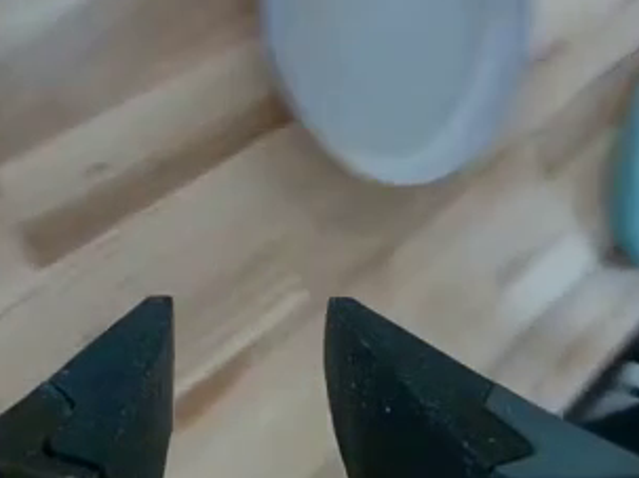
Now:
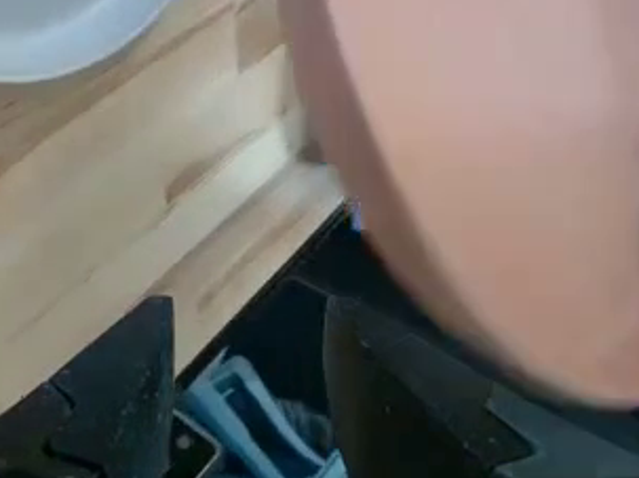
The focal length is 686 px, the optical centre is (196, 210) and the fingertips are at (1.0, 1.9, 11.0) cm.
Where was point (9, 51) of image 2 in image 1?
[400, 164]
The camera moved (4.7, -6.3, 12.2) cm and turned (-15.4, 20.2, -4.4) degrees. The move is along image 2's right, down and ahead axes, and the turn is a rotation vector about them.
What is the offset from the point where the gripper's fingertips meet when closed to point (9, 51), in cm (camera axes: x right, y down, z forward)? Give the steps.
Match in image 1: (400, 164)
Lens distortion: small
With the camera's turn undone = (400, 164) rotated by (15.4, -20.2, 4.4) degrees = (165, -18)
Parallax in x = 165 − 9 = 156 px
Pixels from centre = 165 − 196 = -31 px
Depth = (focal length × move right − pixels from centre × move ahead) ÷ parallax = (686 × 4.7 − (-31) × 12.2) ÷ 156 = (3224.2 − (-378.2)) ÷ 156 = 3602.4 ÷ 156 = 23.1 cm
Right of the camera = (x − centre x) × depth ÷ focal length = (9 − 196) × 23.1 ÷ 686 = -6.3 cm
Down from the camera = (y − centre y) × depth ÷ focal length = (51 − 210) × 23.1 ÷ 686 = -5.4 cm
Offset = (right, down, depth) − fingertips = (-6.3, -5.4, 23.1) − (1.0, 1.9, 11.0) = (-7.3, -7.3, 12.1) cm
If I closed now, would that point be between the fingertips? no
